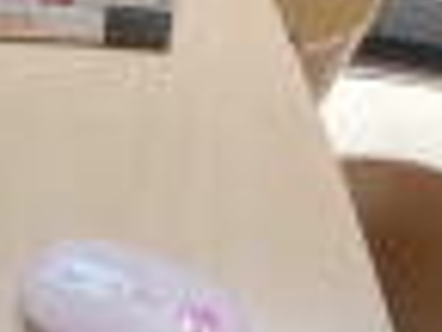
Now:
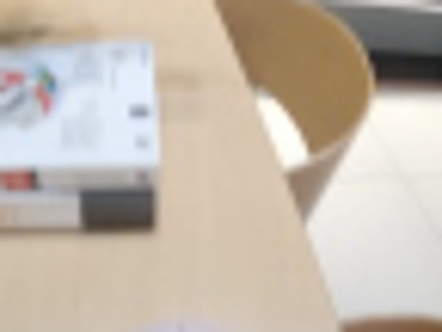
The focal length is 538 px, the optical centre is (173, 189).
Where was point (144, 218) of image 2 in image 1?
[159, 41]
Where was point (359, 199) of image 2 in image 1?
hidden
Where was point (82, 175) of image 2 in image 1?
out of view
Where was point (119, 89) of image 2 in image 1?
out of view
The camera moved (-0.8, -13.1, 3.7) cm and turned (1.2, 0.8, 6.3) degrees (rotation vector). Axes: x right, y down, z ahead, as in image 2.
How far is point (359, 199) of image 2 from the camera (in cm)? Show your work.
Same point in image 1: hidden, so can't triangulate
Depth ≈ 159.4 cm
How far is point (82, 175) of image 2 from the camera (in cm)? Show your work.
Same point in image 1: out of view, so can't triangulate
Depth ≈ 37.5 cm
